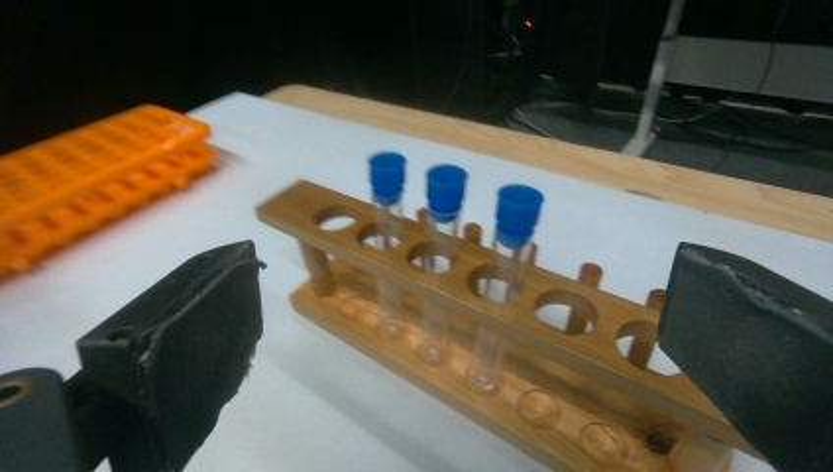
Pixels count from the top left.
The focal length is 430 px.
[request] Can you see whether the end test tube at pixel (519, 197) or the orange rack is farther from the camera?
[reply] orange rack
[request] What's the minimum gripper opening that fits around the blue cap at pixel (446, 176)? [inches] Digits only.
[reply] 0.5
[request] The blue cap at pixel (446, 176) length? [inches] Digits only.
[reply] 0.8
